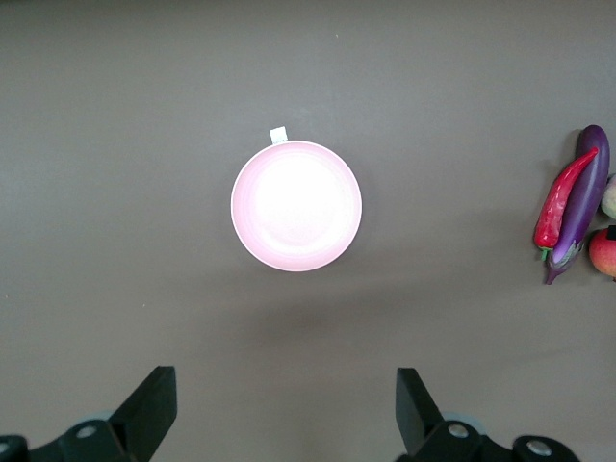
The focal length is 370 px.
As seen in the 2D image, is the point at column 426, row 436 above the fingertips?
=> no
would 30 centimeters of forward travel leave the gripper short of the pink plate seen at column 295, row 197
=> yes
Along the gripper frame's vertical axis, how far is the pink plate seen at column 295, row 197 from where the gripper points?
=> up by 8.3 centimeters
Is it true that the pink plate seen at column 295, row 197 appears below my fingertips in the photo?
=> no
